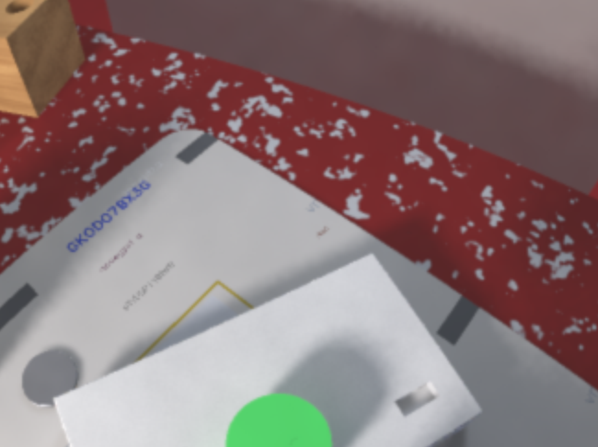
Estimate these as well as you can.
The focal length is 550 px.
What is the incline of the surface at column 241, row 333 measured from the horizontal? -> about 0 deg
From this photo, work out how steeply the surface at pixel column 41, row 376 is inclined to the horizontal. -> about 0 deg
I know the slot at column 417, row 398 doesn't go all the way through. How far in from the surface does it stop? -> about 4 mm
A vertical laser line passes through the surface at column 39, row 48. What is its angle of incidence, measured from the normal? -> about 90 deg
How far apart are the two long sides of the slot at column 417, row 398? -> about 7 mm
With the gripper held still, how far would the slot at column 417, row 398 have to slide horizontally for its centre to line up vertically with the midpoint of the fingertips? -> about 59 mm
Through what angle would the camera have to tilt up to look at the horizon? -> about 54 deg
